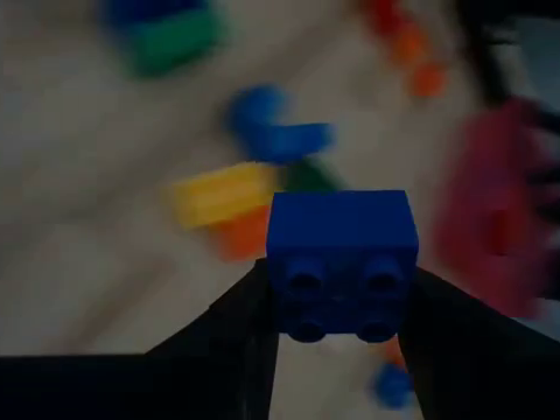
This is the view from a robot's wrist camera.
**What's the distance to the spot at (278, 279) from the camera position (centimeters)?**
About 8.4 cm.

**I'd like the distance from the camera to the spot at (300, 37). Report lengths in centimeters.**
34.1 cm, roughly.

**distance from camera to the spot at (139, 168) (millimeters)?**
247 mm, roughly.

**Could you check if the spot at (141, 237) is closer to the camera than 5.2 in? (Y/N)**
N

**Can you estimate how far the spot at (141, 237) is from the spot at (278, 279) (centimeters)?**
18.2 cm or so.

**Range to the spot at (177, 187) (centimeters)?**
The spot at (177, 187) sits about 24.4 cm away.

